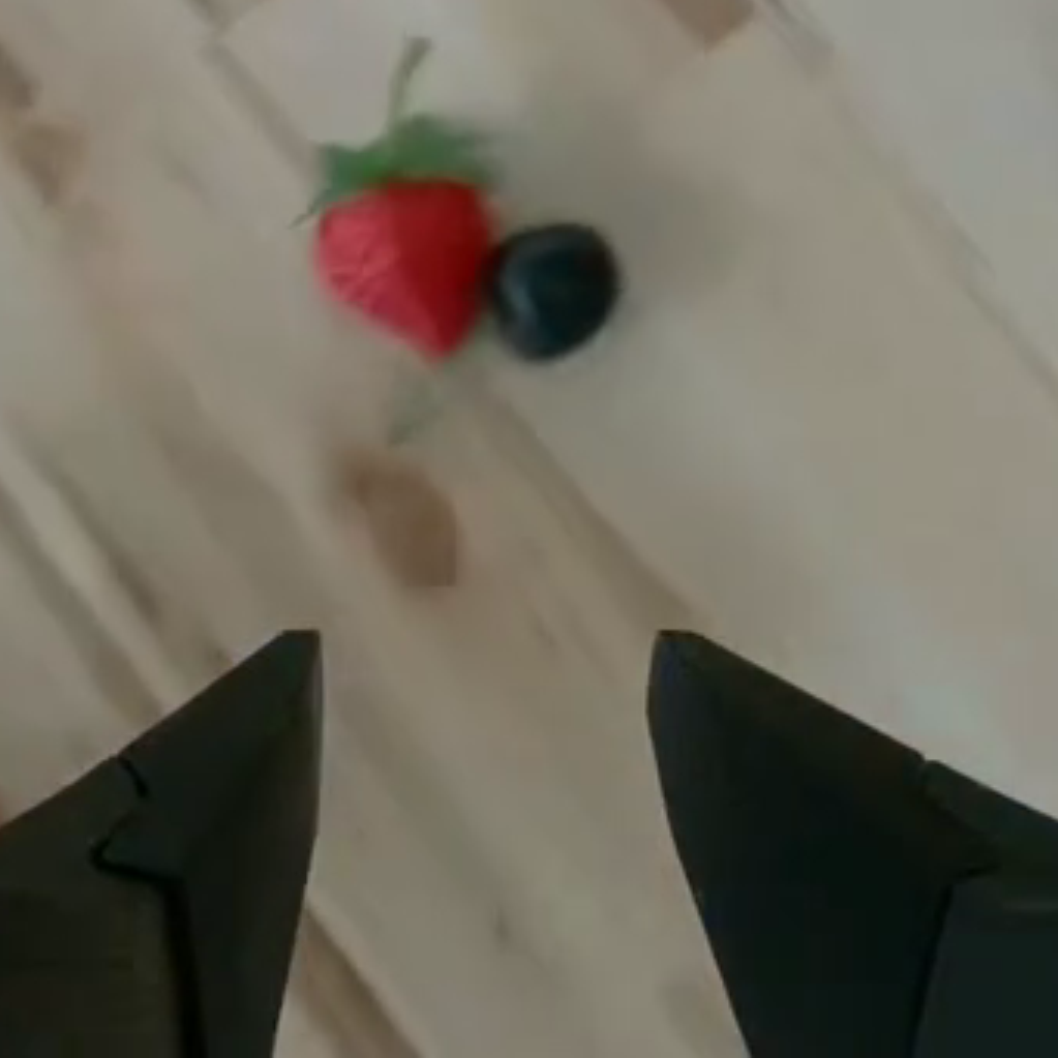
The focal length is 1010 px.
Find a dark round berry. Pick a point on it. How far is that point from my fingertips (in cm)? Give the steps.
Where the fingertips would meet: at (507, 683), depth: about 11.0 cm
Dark round berry: at (553, 293), depth: about 17.6 cm
Forward = object depth - fingertip depth = 17.6 - 11.0 = 6.6 cm
Right of the fingertips: about 1.4 cm
Down from the fingertips: about -5.7 cm
Total distance = sqrt(forward^2 + right^2 + down^2) = sqrt(6.6^2 + 1.4^2 + (-5.7)^2) = 8.8 cm
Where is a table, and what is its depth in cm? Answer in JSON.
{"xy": [904, 563], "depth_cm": 19.2}
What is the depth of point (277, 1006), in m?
0.087
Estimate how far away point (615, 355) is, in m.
0.196
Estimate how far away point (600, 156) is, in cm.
19.5
